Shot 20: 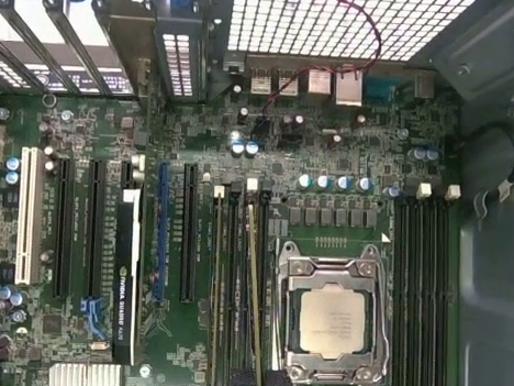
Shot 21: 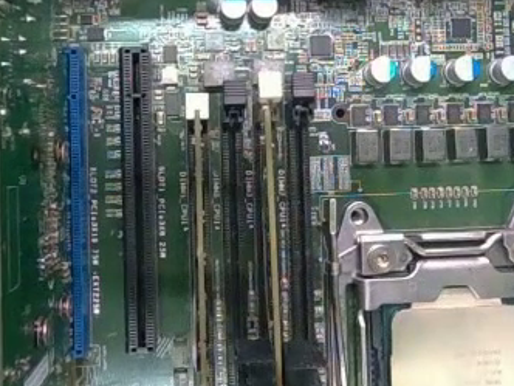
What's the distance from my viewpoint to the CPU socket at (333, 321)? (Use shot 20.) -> 28 cm
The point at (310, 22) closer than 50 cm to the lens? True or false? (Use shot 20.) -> True
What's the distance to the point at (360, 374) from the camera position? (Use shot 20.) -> 28 cm
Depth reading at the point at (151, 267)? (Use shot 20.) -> 24 cm
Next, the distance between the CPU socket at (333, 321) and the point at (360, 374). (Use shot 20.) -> 4 cm
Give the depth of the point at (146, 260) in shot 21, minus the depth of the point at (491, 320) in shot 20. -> -9 cm
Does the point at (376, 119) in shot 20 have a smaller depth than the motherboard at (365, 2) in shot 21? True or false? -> False
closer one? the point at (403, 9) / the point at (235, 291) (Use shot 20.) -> The point at (403, 9)
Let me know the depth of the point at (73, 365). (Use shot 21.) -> 18 cm
